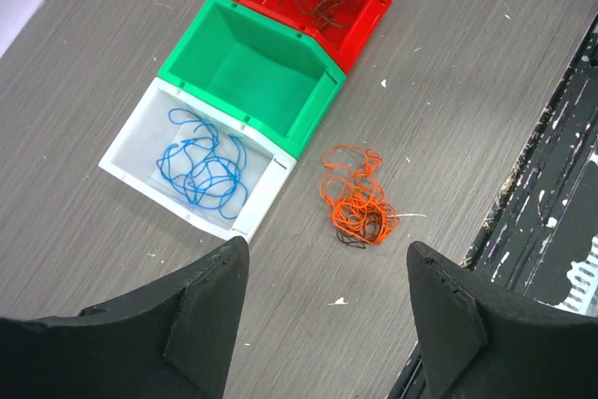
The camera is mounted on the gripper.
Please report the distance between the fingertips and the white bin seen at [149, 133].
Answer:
approximately 0.361 m
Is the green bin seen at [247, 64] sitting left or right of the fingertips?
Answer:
left
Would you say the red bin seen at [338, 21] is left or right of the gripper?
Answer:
right
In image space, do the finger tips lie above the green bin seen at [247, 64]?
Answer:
no
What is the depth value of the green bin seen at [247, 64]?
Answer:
approximately 0.483 m
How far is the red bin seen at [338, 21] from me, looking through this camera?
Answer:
approximately 0.482 m
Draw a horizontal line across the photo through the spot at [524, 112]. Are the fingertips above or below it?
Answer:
below
